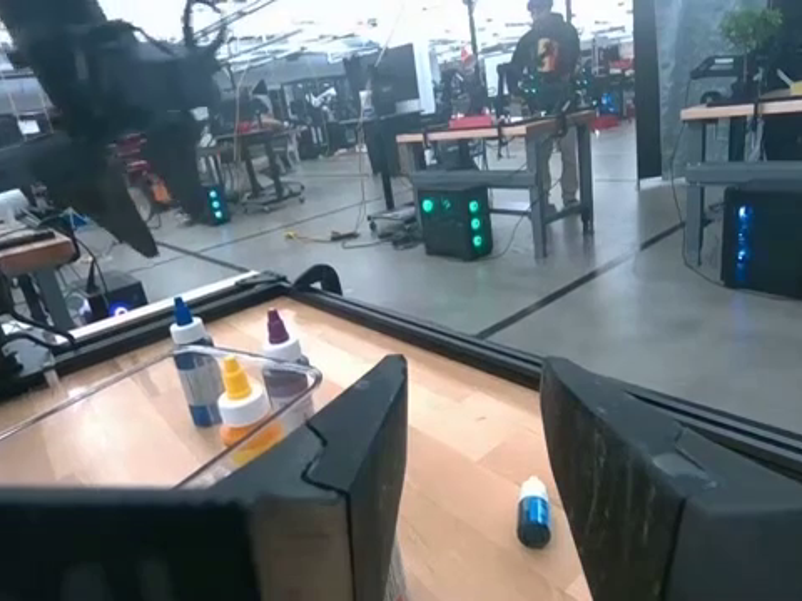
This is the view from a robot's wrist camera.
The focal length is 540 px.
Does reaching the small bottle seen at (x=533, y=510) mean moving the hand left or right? right
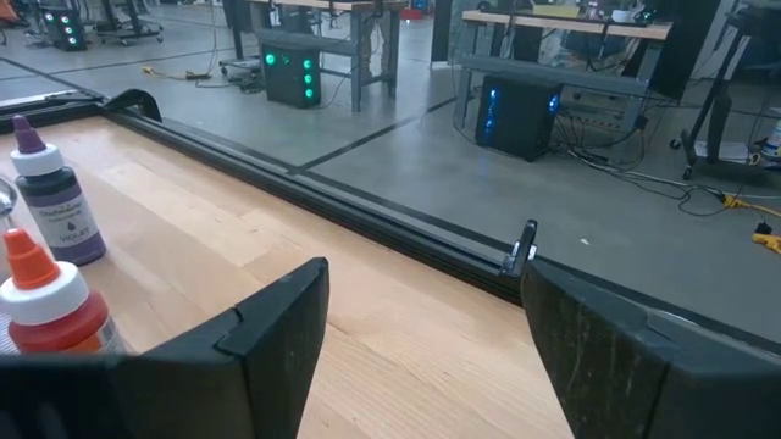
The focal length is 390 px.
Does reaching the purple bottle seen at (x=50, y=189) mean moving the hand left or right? left
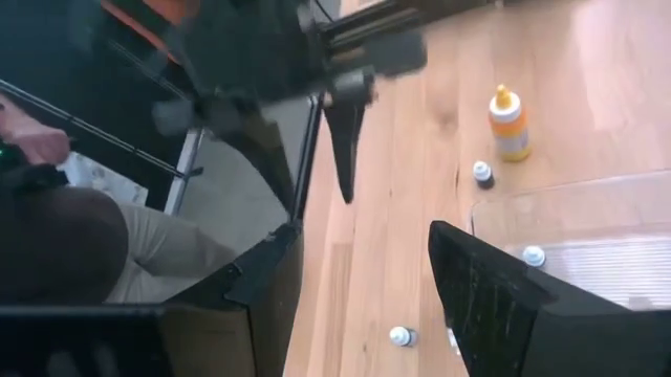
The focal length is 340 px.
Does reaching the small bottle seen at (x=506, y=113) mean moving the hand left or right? right
